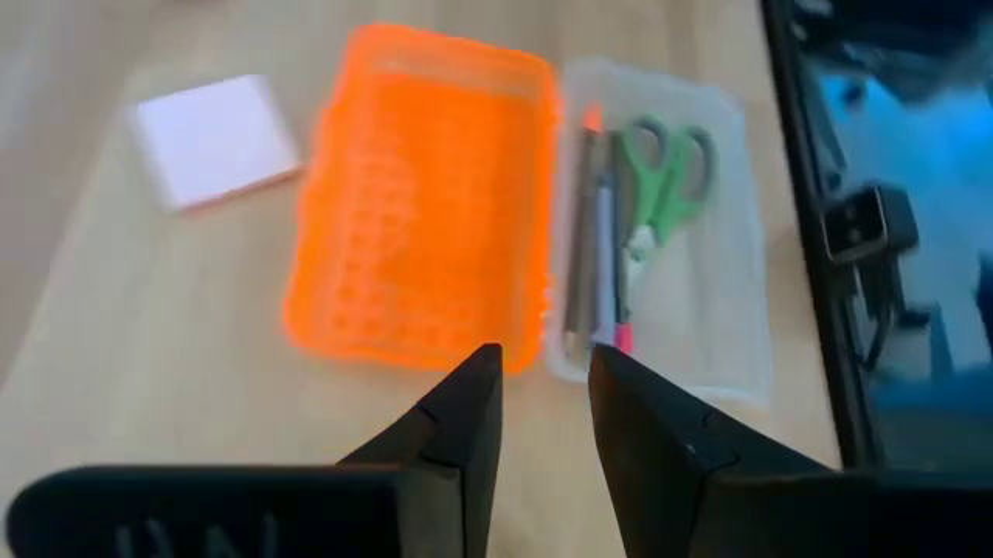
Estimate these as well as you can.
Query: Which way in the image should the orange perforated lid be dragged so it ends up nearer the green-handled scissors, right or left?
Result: right
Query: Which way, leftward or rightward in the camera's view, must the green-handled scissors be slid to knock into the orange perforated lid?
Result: leftward
